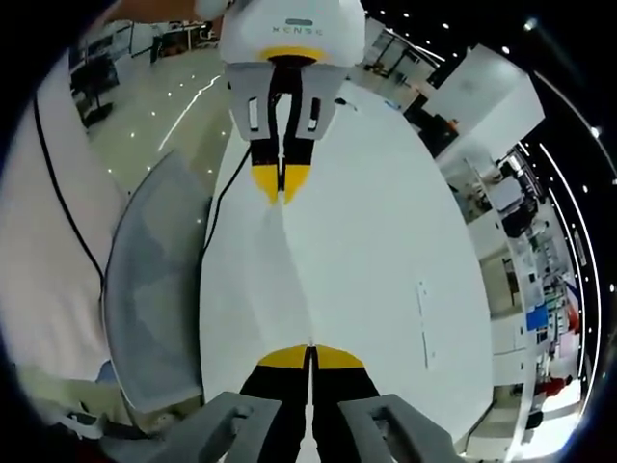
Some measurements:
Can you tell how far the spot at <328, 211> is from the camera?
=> 536 mm
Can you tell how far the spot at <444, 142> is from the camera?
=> 1909 mm
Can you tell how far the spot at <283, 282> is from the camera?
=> 414 mm
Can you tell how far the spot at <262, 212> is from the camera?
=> 463 mm
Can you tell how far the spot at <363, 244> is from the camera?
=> 536 mm
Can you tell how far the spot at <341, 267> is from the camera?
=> 480 mm
